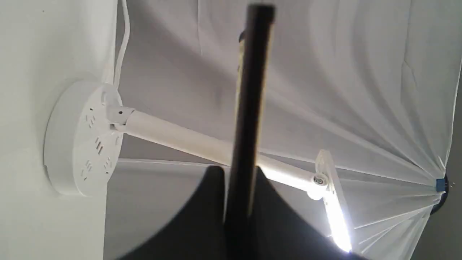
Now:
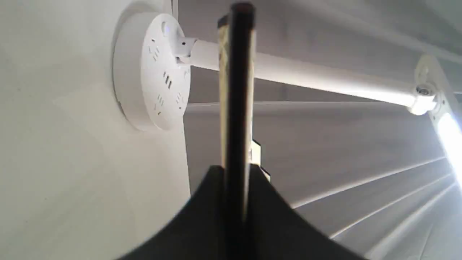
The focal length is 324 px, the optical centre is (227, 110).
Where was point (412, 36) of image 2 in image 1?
[324, 118]
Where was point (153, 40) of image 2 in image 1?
[91, 109]
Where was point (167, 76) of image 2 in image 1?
[99, 141]
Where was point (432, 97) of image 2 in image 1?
[325, 186]
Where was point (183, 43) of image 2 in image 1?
[120, 112]
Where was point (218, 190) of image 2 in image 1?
on the gripper
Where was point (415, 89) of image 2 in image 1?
[313, 179]
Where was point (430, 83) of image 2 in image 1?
[324, 174]
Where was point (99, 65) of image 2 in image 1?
[33, 130]
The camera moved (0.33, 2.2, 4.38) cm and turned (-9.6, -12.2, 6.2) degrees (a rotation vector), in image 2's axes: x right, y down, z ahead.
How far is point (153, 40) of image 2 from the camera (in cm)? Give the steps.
In image 1: (91, 109)
Lens distortion: small
Corrected for the turn = (91, 109) rotated by (9.6, 12.2, -6.2) degrees = (163, 66)
Shift in y = 66 - 40 = 26 px
Pixels from centre = 66 - 110 = -44 px
Depth = (focal length × move down - pixels from centre × move ahead) / shift = (324 × 2.2 - (-44) × 4.38) / 26 = (712.8 - (-192.72)) / 26 = 905.52 / 26 = 34.8 cm
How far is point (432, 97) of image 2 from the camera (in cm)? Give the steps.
In image 1: (325, 186)
Lens distortion: small
Corrected for the turn = (325, 186) rotated by (9.6, 12.2, -6.2) degrees = (409, 119)
Shift in x = 409 - 432 = -23 px
Pixels from centre = 409 - 227 = 182 px
Depth = (focal length × move right - pixels from centre × move ahead) / shift = (324 × 0.33 - 182 × 4.38) / (-23) = (106.92 - 797.16) / (-23) = -690.24 / (-23) = 30.0 cm
